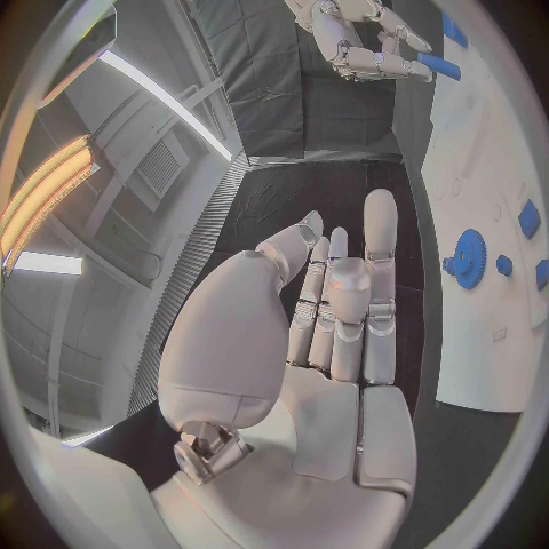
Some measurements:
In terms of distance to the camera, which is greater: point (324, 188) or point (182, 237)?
point (182, 237)

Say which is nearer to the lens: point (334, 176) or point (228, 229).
point (334, 176)

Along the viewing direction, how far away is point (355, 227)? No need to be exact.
80 cm

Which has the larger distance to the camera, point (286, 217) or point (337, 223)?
point (286, 217)

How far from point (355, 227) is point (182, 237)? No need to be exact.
153 cm

